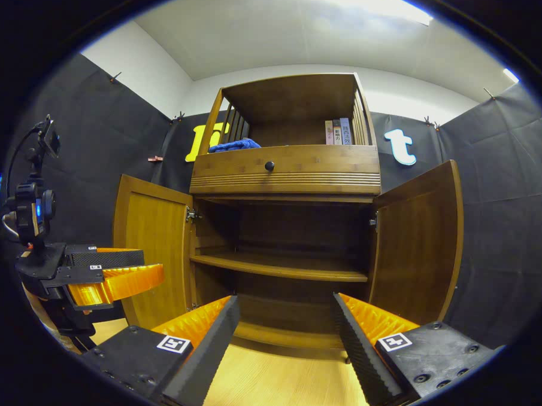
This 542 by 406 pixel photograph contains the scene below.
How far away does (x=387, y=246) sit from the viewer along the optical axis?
0.325m

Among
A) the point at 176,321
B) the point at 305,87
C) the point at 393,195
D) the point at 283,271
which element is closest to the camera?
the point at 176,321

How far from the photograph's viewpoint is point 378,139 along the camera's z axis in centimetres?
93.7

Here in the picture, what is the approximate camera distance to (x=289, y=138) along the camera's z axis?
931 millimetres

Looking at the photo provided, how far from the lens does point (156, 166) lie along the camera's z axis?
1.140 meters

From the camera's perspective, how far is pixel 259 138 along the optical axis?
39.11 inches

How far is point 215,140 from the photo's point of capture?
1.182 metres

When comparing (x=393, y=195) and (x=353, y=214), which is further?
(x=353, y=214)

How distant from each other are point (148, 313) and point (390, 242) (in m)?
0.598

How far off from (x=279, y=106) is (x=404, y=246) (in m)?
0.895

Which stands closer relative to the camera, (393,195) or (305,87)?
(393,195)

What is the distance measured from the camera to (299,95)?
0.753 m

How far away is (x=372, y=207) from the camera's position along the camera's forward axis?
42.7cm

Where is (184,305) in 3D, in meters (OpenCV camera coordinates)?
(-0.287, 0.367, 0.490)

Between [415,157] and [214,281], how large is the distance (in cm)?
126.3

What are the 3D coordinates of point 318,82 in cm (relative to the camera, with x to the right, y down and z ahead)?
(19.1, -58.6, 64.6)

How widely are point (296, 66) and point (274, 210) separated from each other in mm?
1881

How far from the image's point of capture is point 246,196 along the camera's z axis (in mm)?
534

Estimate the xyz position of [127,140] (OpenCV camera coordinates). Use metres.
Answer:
(-0.891, -0.447, 0.879)

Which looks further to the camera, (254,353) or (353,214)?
(353,214)

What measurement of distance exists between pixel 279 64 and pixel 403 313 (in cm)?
245.0

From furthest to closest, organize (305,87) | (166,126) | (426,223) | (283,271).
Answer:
(166,126) > (305,87) > (283,271) > (426,223)

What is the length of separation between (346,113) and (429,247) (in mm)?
865
